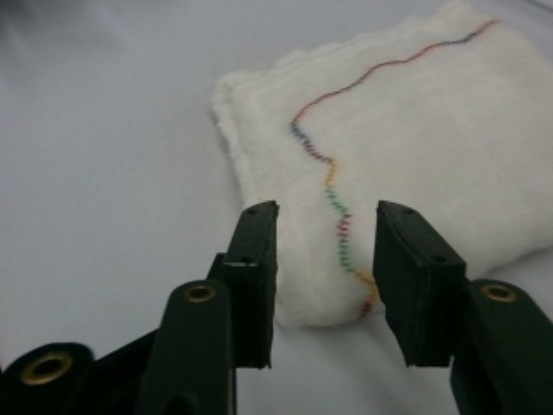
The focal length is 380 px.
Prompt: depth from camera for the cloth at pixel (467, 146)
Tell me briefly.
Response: Its depth is about 0.143 meters.

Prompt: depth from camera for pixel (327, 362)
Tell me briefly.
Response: Its depth is about 0.124 meters.

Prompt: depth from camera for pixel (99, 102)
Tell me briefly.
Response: Its depth is about 0.217 meters.

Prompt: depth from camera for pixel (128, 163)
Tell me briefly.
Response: Its depth is about 0.188 meters.

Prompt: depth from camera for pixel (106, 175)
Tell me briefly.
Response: Its depth is about 0.186 meters.

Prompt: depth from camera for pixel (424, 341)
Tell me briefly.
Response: Its depth is about 0.072 meters.

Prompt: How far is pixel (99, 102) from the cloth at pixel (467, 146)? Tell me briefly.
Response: Approximately 0.193 meters.

